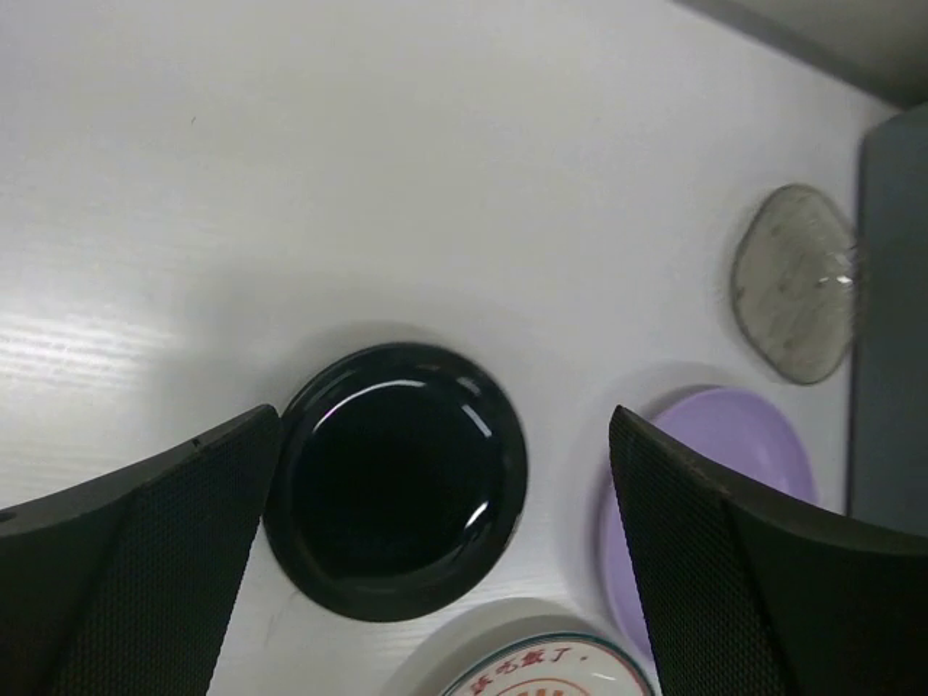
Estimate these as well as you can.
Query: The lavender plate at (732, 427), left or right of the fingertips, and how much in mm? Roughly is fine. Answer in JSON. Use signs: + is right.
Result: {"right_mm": 204}
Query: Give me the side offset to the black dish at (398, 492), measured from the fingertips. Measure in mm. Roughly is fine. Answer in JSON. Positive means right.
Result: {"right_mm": -30}
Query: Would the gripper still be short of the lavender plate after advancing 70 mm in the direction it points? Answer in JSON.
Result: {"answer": true}
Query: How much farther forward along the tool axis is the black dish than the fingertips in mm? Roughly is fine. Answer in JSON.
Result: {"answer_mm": 56}
